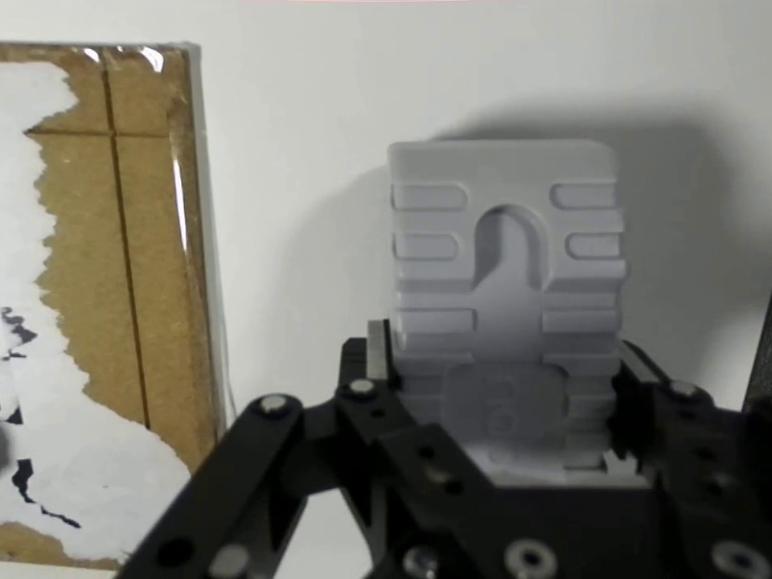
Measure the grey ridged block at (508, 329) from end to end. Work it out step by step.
Real size ≈ 8.0 cm
Edge pixels: (507, 140), (510, 473)
Apparent size = √((510 - 507)² + (473 - 140)²) = 333 px
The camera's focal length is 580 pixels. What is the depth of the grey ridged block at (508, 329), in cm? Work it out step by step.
Distance from the camera = focal length × real size / apparent size = 580 × 8.0 / 333 = 13.9 cm
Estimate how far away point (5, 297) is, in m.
0.208
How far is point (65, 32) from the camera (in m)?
0.180
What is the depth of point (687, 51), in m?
0.168
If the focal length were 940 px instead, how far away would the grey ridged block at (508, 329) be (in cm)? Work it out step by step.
Distance from the camera = focal length × real size / apparent size = 940 × 8.0 / 333 = 22.6 cm
